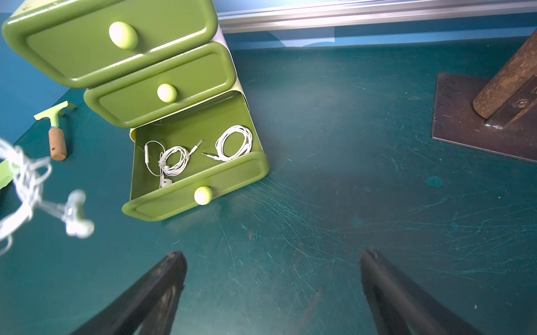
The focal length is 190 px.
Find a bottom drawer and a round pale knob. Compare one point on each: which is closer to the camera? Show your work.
Bottom drawer: pixel (202, 122), depth ≈ 37.8 cm
Round pale knob: pixel (122, 33), depth ≈ 19.1 cm
Compare the depths: 19.1 < 37.8
Answer: round pale knob
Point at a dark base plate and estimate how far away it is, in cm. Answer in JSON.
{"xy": [459, 127], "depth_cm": 29.1}
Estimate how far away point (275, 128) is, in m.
0.35
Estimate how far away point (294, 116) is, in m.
0.36
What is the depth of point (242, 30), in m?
0.43
